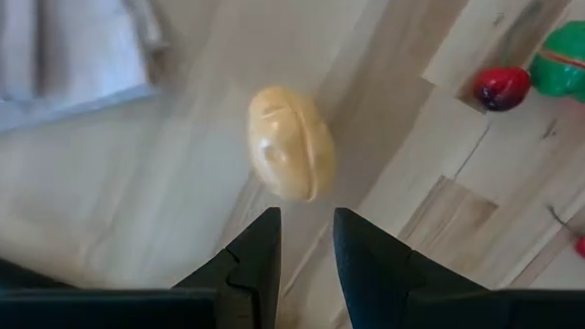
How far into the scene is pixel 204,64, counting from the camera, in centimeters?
17.3 centimeters
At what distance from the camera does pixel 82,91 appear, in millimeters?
168 millimeters
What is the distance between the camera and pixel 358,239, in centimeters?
8.3 centimeters
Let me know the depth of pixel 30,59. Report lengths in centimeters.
15.9 centimeters
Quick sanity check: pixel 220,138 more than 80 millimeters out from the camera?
yep
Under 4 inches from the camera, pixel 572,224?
nope
